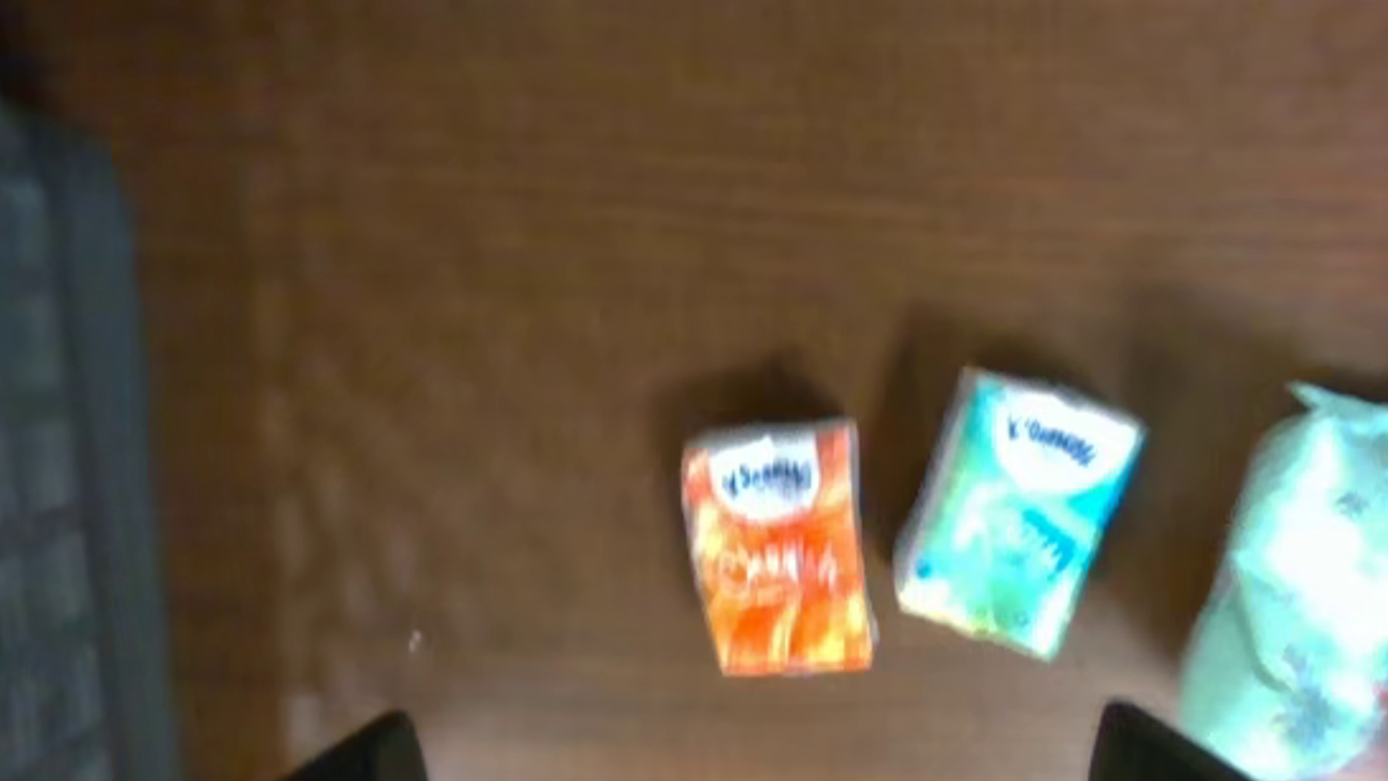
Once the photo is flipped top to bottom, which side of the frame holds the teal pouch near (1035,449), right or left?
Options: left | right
right
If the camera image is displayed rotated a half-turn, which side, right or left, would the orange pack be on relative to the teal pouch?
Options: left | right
right
